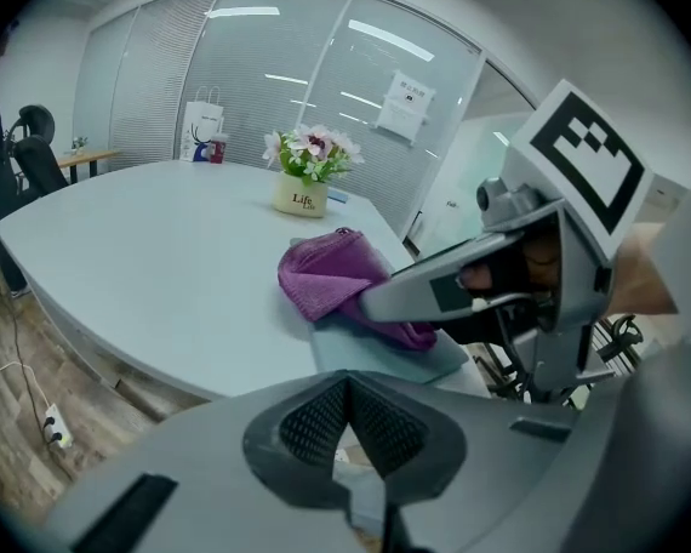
1. Compare the spot at (302, 119) with the spot at (190, 394): which one is closer to the camera?
That's the spot at (190, 394).
2. Estimate the distance from the camera to the spot at (413, 120). Give it in cm.
Roughly 108.1 cm.
3. How far do you reckon the spot at (405, 191) is from the spot at (190, 357) (cm)?
159.5 cm
